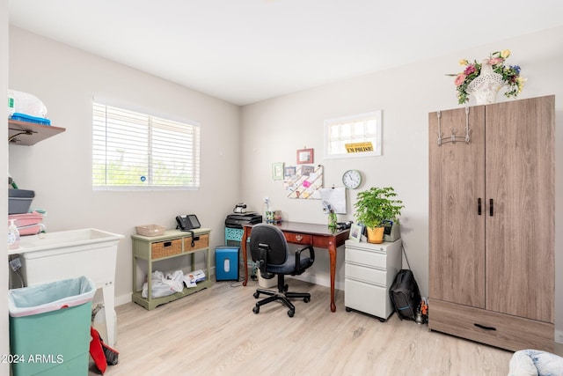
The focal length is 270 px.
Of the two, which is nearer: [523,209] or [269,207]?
[523,209]

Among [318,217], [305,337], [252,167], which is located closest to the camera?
[305,337]

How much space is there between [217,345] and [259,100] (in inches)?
130

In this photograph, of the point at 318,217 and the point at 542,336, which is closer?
the point at 542,336

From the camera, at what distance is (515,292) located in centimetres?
209

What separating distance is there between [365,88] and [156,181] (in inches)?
110

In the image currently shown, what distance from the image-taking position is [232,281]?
3.70 m

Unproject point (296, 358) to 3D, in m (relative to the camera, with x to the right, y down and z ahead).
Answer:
(0.12, 1.29, 2.05)

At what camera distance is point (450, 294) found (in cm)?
233

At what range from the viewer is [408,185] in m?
2.97

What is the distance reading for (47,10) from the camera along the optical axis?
2.07 m

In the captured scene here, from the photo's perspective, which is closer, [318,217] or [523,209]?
[523,209]

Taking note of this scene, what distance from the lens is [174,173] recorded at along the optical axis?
139 inches

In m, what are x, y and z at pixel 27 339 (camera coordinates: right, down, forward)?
(-1.36, 0.81, 1.46)

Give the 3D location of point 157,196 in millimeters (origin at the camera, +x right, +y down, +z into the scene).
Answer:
(-1511, 108, 3324)

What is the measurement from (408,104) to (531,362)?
7.83 feet

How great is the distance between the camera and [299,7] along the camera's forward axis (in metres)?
2.05

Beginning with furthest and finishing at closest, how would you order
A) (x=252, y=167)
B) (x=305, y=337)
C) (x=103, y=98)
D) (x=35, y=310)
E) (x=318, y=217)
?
(x=252, y=167)
(x=318, y=217)
(x=103, y=98)
(x=305, y=337)
(x=35, y=310)

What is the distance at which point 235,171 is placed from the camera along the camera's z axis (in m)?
4.38

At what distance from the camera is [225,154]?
165 inches

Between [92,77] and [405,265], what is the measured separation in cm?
382

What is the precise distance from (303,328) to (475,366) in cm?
131

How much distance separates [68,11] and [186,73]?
1.21 metres
